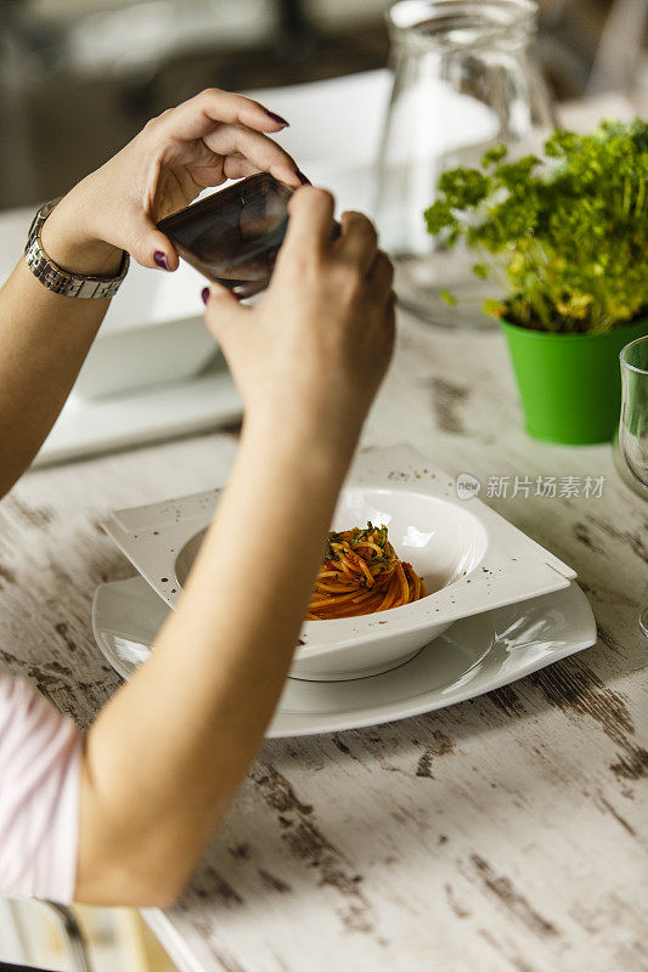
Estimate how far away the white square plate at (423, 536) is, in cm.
166.1
